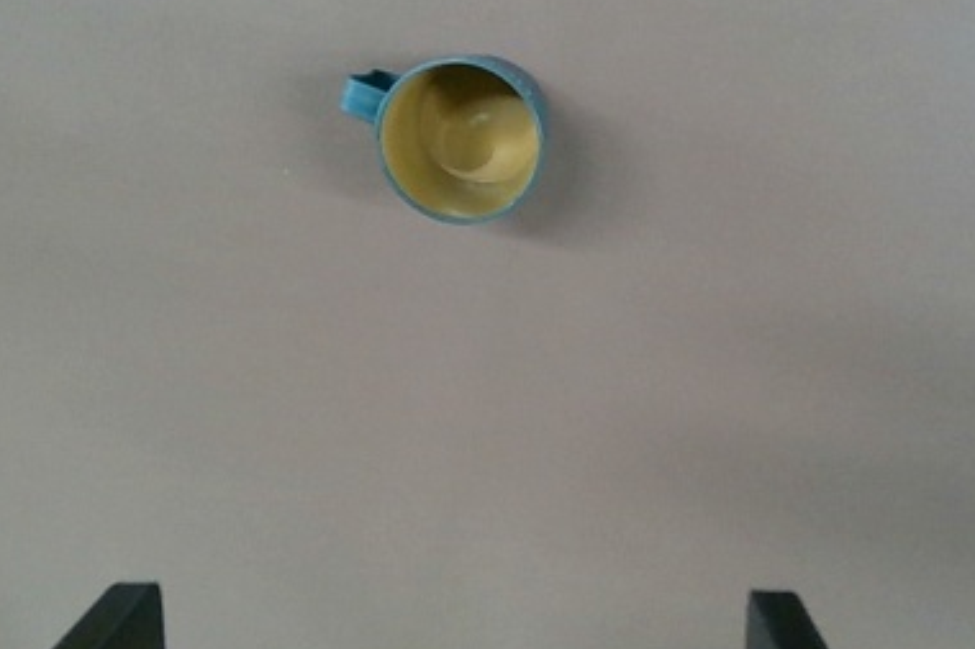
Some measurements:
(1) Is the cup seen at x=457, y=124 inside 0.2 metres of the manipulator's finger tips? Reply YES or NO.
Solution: NO
